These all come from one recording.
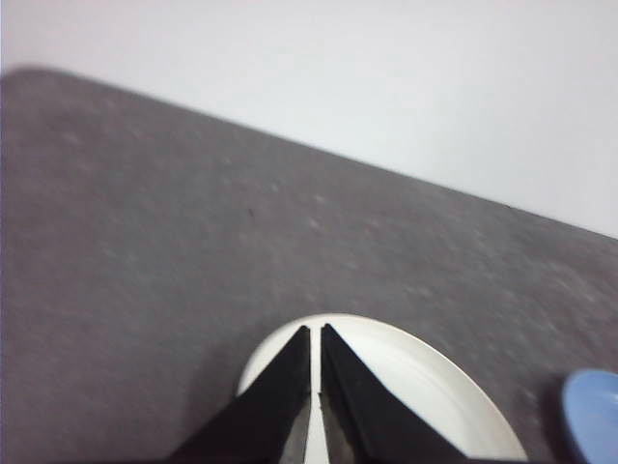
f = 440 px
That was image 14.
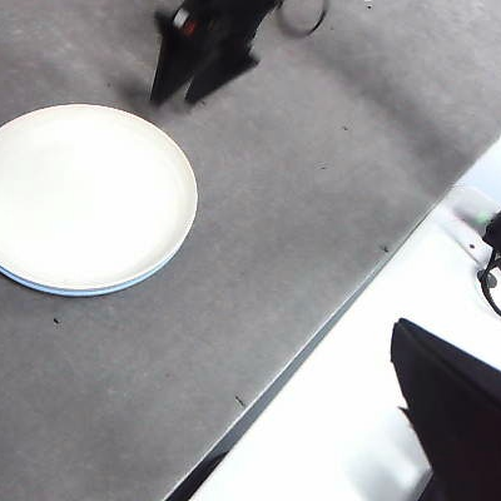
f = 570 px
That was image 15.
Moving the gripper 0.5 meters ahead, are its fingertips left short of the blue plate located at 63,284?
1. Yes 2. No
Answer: 2
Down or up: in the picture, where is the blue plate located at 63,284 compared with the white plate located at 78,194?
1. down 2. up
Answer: 1
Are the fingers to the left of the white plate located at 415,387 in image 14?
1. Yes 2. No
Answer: 1
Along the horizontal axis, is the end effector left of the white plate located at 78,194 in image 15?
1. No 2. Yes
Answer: 1
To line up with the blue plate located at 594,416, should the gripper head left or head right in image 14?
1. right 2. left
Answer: 1
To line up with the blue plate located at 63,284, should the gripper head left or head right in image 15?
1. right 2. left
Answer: 2
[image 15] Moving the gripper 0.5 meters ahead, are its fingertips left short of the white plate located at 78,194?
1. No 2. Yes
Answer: 1
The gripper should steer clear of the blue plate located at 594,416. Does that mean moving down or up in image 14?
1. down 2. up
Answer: 2
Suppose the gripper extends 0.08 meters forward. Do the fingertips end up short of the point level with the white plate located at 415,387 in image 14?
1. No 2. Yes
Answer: 2
